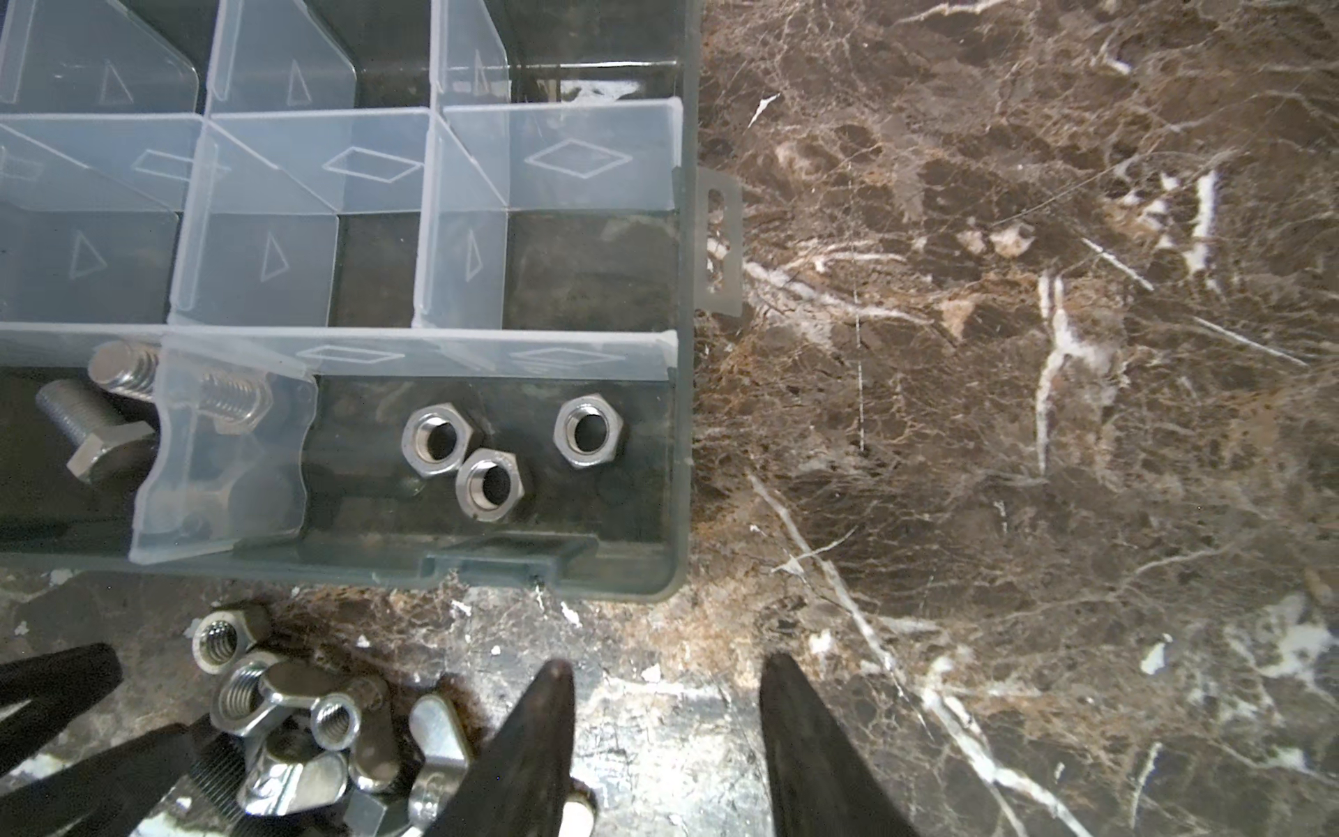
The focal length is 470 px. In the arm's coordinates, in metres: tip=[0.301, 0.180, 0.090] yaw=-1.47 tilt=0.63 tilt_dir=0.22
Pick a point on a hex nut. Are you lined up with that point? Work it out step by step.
Hex nut: at (481, 498)
Where the gripper would land if lowered vertically: (683, 596)
Error right in the image ≈ -0.073 m
Error up in the image ≈ 0.034 m
Image right, in the arm's axes = (cos(yaw), sin(yaw)) = (cos(-1.47), sin(-1.47)) = (0.101, -0.995)
Image up, in the arm's axes = (-sin(yaw), cos(yaw)) = (0.995, 0.101)
Move = error right · image right + error up · image up = -0.073 · (0.101, -0.995) + 0.034 · (0.995, 0.101) = (0.026, 0.076) m
New position = tip + move = (0.301, 0.180) + (0.026, 0.076) = (0.327, 0.256) m
Length of the move = √(0.026² + 0.076²) = 0.080 m
Lined up (within 0.02 m)? 0.080 ≥ 0.02, so no
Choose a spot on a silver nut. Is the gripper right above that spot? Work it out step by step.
Silver nut: at (588, 428)
Where the gripper would land if lowered vertically: (683, 596)
Error right in the image ≈ -0.036 m
Error up in the image ≈ 0.058 m
Image right, in the arm's axes = (cos(yaw), sin(yaw)) = (cos(-1.47), sin(-1.47)) = (0.101, -0.995)
Image up, in the arm's axes = (-sin(yaw), cos(yaw)) = (0.995, 0.101)
Move = error right · image right + error up · image up = -0.036 · (0.101, -0.995) + 0.058 · (0.995, 0.101) = (0.054, 0.042) m
New position = tip + move = (0.301, 0.180) + (0.054, 0.042) = (0.355, 0.222) m
Length of the move = √(0.054² + 0.042²) = 0.068 m
Lined up (within 0.02 m)? 0.068 ≥ 0.02, so no
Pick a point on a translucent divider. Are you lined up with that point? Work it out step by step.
Translucent divider: at (109, 56)
Where the gripper would land if lowered vertically: (683, 596)
Error right in the image ≈ -0.212 m
Error up in the image ≈ 0.187 m
Image right, in the arm's axes = (cos(yaw), sin(yaw)) = (cos(-1.47), sin(-1.47)) = (0.101, -0.995)
Image up, in the arm's axes = (-sin(yaw), cos(yaw)) = (0.995, 0.101)
Move = error right · image right + error up · image up = -0.212 · (0.101, -0.995) + 0.187 · (0.995, 0.101) = (0.165, 0.230) m
New position = tip + move = (0.301, 0.180) + (0.165, 0.230) = (0.466, 0.410) m
Length of the move = √(0.165² + 0.230²) = 0.283 m
Lined up (within 0.02 m)? 0.283 ≥ 0.02, so no
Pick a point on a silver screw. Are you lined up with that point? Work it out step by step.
Silver screw: at (123, 367)
Where the gripper would land if lowered vertically: (683, 596)
Error right in the image ≈ -0.162 m
Error up in the image ≈ 0.070 m
Image right, in the arm's axes = (cos(yaw), sin(yaw)) = (cos(-1.47), sin(-1.47)) = (0.101, -0.995)
Image up, in the arm's axes = (-sin(yaw), cos(yaw)) = (0.995, 0.101)
Move = error right · image right + error up · image up = -0.162 · (0.101, -0.995) + 0.070 · (0.995, 0.101) = (0.053, 0.168) m
New position = tip + move = (0.301, 0.180) + (0.053, 0.168) = (0.354, 0.348) m
Length of the move = √(0.053² + 0.168²) = 0.176 m
Lined up (within 0.02 m)? 0.176 ≥ 0.02, so no
